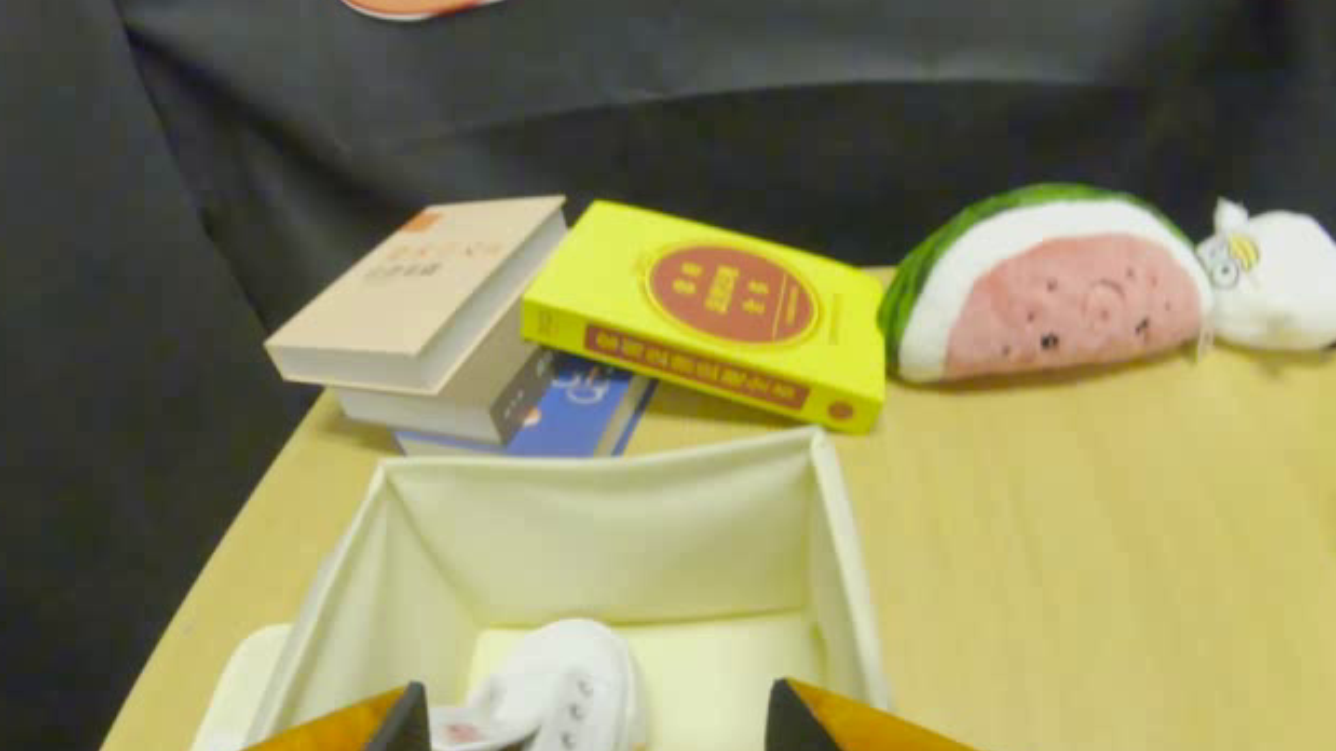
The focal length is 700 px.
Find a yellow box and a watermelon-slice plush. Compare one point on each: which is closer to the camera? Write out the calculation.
Yellow box: pixel (665, 296), depth: about 50.1 cm
Watermelon-slice plush: pixel (1058, 279), depth: about 42.7 cm
Comparison: 42.7 < 50.1
Closer to the camera: watermelon-slice plush
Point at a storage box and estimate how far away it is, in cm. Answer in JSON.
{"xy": [685, 544], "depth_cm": 31.3}
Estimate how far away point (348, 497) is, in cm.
52.6
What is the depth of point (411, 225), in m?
0.676
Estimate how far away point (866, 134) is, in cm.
66.4
